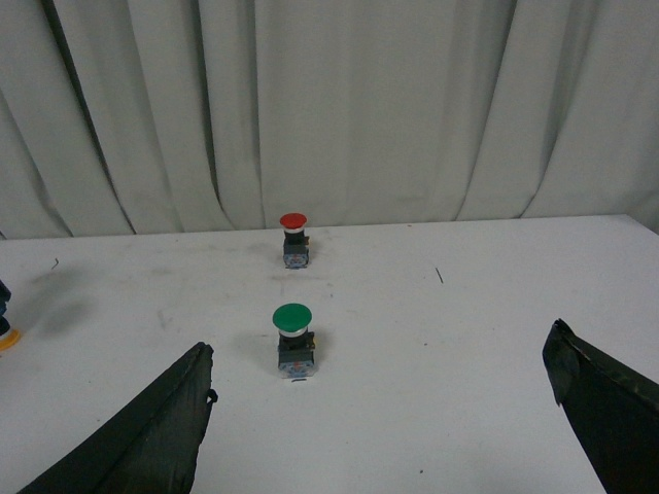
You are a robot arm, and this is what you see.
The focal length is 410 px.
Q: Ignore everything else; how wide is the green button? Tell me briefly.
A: That'd be about 3.7 centimeters.
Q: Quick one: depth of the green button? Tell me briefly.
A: Estimated at 39.3 centimeters.
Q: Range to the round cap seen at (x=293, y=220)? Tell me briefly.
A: Roughly 58.1 centimeters.
